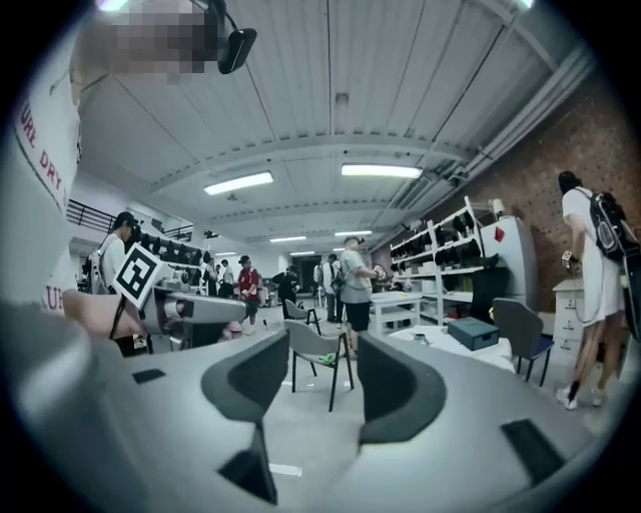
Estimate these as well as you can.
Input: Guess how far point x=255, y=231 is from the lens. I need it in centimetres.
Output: 443.4 centimetres.
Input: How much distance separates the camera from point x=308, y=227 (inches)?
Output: 173.4 inches.
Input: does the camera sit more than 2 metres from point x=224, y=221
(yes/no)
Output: Yes.
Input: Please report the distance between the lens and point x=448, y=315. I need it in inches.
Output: 85.7 inches.
